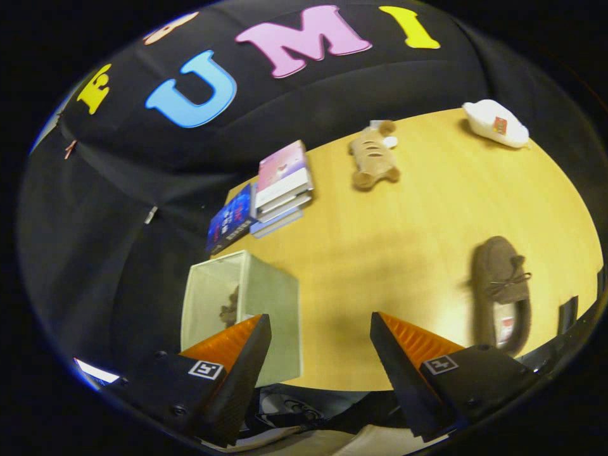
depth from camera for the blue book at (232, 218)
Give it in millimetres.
The range from the camera to the blue book at (232, 218) is 643 millimetres.

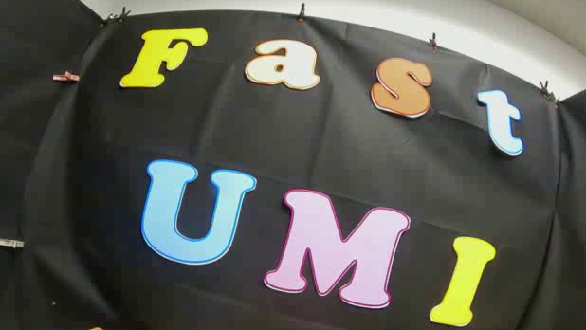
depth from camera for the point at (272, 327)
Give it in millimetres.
The range from the camera to the point at (272, 327) is 738 millimetres.

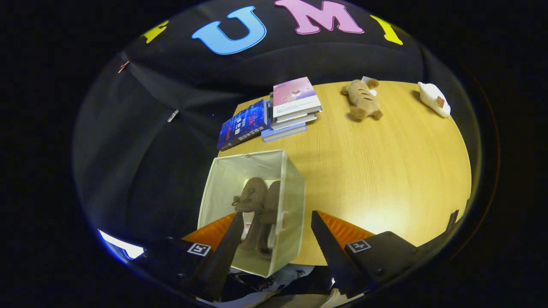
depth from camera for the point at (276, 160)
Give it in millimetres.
The range from the camera to the point at (276, 160) is 294 millimetres.

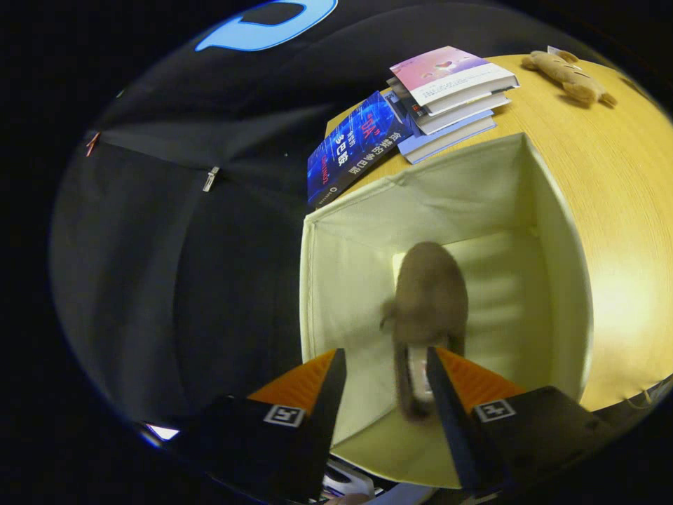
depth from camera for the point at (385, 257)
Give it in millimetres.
The range from the camera to the point at (385, 257) is 281 millimetres.

